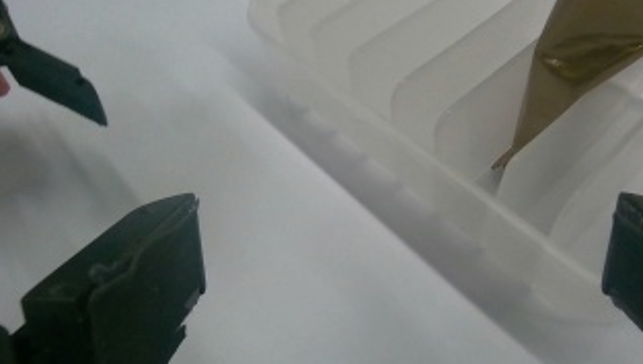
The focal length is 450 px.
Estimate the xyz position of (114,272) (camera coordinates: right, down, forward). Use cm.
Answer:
(-2.9, 1.3, 6.5)

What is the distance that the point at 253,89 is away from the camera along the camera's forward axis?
276 millimetres

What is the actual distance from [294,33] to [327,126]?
5.3 centimetres

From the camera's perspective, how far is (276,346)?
186 mm

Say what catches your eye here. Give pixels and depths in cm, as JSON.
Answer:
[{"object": "pouch", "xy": [596, 33], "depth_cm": 12.7}]

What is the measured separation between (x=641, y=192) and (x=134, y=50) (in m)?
0.316

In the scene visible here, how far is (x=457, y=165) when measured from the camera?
185 mm

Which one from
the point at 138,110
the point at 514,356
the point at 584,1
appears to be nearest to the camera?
the point at 584,1

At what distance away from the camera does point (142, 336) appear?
0.071 m

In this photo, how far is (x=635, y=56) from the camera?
0.131 m

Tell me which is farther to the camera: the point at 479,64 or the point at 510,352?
the point at 479,64

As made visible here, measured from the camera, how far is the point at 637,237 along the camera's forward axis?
0.074 m

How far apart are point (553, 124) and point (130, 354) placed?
0.138 metres

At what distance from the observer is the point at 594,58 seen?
0.440ft

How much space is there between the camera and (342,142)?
9.46 inches

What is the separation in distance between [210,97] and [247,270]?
0.391 ft

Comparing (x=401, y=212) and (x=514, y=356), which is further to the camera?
(x=401, y=212)

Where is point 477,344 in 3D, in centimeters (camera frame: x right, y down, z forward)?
(6.2, 6.4, 17.1)
